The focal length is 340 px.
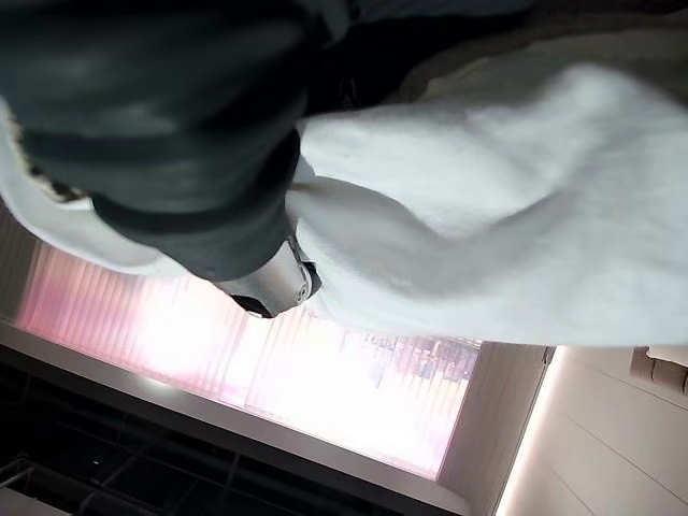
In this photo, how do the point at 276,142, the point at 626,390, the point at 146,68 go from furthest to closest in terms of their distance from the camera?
1. the point at 626,390
2. the point at 276,142
3. the point at 146,68

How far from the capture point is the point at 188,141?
10.4 centimetres

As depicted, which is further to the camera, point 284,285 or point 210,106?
point 284,285

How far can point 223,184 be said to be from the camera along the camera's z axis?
122mm

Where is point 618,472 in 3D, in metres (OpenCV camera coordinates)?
(1.175, 0.801, 1.357)

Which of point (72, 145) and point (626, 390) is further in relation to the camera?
point (626, 390)

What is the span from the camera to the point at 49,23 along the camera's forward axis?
0.078m

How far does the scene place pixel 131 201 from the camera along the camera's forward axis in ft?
0.409

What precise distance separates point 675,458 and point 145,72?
184.8cm

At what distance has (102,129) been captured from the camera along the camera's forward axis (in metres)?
0.100

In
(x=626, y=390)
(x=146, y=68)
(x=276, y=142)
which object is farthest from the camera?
(x=626, y=390)

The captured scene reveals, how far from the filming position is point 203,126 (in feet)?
0.341

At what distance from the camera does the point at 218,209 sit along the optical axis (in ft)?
0.427

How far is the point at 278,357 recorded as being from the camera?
1.983 metres

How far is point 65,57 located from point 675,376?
179.5 centimetres

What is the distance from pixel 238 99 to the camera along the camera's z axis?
0.352ft

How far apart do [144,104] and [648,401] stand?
74.64 inches

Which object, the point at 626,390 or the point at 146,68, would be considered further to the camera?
the point at 626,390

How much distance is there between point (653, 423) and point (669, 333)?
1.705m

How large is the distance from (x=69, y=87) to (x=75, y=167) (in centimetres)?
3.2

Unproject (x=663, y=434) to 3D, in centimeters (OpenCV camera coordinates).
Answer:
(125.9, 60.2, 125.0)

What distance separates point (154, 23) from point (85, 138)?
0.042 meters

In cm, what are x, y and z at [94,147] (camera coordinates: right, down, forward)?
(-7.2, -3.9, 10.6)
